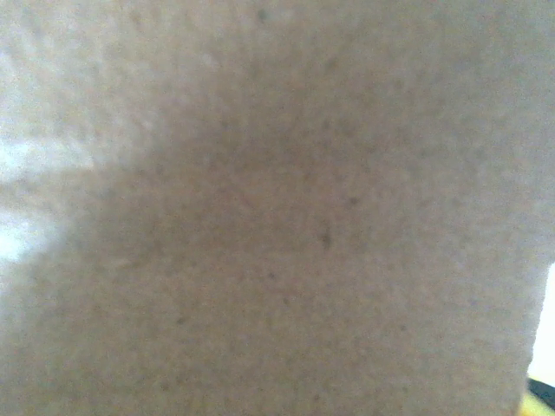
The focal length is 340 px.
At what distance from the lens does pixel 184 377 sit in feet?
0.126
